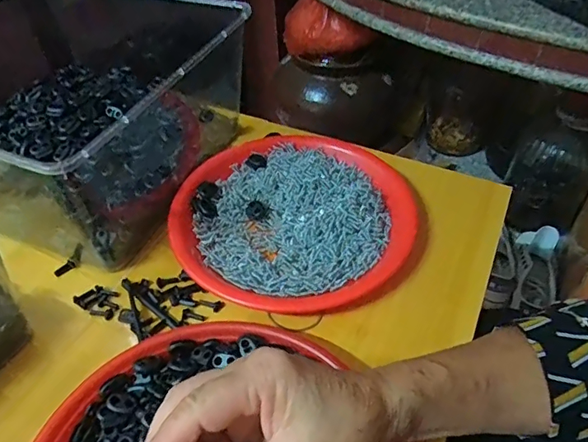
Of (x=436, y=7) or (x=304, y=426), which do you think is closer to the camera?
(x=304, y=426)

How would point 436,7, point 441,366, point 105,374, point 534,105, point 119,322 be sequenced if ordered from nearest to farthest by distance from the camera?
1. point 441,366
2. point 105,374
3. point 119,322
4. point 436,7
5. point 534,105

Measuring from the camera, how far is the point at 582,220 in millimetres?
977

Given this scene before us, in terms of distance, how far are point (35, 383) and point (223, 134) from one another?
0.32 m

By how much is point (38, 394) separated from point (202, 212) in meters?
0.20

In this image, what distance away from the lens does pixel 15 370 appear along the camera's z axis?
1.241 ft

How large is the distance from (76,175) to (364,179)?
0.27 metres

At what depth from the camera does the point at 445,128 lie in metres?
1.22

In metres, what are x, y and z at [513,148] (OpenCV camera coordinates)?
(0.559, -0.184, 1.232)

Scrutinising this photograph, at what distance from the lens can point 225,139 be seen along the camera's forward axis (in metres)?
0.57

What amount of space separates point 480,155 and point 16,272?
3.675 feet

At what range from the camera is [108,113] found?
506mm

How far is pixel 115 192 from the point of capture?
447mm

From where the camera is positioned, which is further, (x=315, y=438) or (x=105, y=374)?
(x=105, y=374)

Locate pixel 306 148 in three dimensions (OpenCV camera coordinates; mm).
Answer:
(14, -79, 529)

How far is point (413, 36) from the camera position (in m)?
0.66

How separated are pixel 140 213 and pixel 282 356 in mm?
270

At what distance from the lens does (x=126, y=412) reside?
13.02 inches

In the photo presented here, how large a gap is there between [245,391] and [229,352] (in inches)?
5.15

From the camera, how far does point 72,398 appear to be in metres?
0.33

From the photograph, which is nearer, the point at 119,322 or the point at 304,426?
the point at 304,426

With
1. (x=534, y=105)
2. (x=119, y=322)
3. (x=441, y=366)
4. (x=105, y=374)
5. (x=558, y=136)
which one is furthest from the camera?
(x=558, y=136)

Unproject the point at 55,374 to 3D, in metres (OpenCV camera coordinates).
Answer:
(-0.185, 0.119, 0.376)
